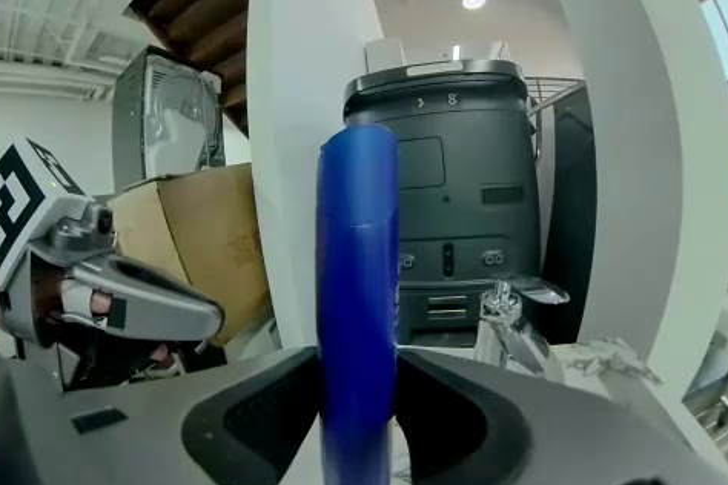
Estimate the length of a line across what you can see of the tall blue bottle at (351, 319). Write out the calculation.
True span ~ 2.7 cm
Opposite edges: (317, 319), (395, 319)
Span in pixels = 395 - 317 = 78 px
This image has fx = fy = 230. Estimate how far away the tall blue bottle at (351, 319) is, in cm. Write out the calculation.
Distance from the camera = focal length * true span / span in pixels = 230 * 2.7 / 78 = 8.0 cm
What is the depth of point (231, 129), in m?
2.135
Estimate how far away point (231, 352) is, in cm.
86.6
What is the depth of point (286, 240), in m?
0.614
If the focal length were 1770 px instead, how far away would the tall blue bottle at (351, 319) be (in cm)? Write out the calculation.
Distance from the camera = focal length * true span / span in pixels = 1770 * 2.7 / 78 = 61.3 cm
